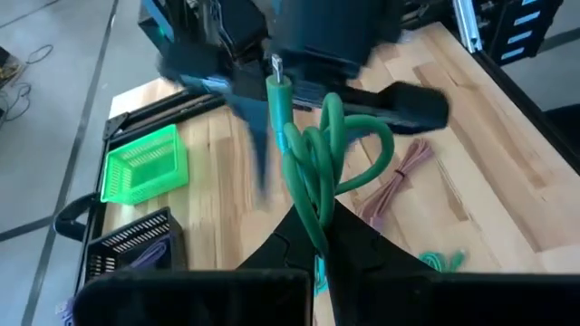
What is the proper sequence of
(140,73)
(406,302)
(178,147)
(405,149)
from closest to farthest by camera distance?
(406,302), (405,149), (178,147), (140,73)

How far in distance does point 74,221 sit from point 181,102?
314 millimetres

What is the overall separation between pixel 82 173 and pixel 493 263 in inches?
93.83

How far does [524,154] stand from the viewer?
0.390 m

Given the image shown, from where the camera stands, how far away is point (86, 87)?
263.6 centimetres

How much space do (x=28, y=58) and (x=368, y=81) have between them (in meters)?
4.386

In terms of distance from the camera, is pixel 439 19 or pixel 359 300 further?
pixel 439 19

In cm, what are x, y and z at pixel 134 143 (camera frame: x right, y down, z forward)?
(-30.1, -4.3, 55.8)

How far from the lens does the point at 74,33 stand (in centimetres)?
329.0

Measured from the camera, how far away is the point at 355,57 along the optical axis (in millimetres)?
143

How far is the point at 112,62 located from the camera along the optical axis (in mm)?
2700

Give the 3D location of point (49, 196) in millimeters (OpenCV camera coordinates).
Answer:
(-1679, 210, 2010)

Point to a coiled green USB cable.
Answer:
[316,172]

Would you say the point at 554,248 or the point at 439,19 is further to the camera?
the point at 439,19

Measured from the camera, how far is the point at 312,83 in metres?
0.186

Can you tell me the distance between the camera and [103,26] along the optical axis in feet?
10.440

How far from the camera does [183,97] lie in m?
0.652

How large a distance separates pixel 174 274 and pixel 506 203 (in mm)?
439
